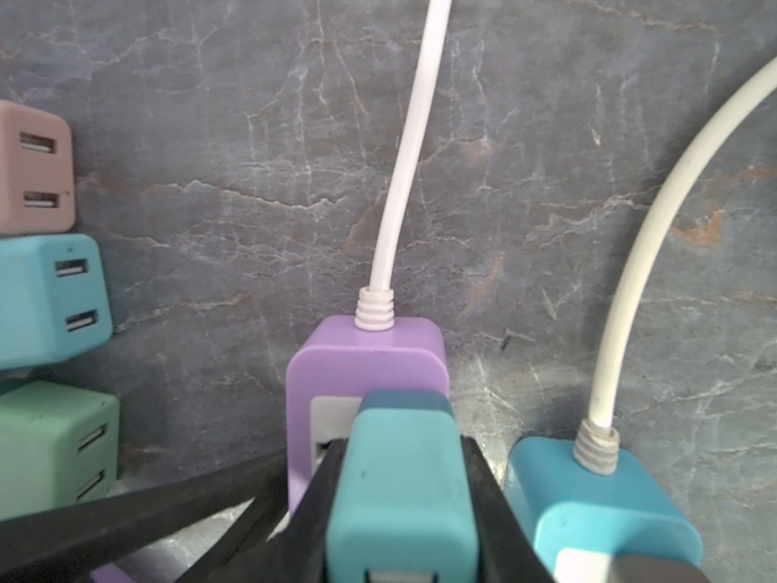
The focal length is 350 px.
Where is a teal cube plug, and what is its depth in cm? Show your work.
Location: (10, 304)
Endpoints: (2, 240), (18, 367)
Span in pixels = sqrt((18 - 2)^2 + (367 - 240)^2) = 128 px
Real span ≈ 4.0 cm
Distance from the camera = focal length * real span / span in pixels = 350 * 4.0 / 128 = 10.9 cm
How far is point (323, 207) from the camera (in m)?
0.130
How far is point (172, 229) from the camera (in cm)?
13.4
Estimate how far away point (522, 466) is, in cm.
12.5
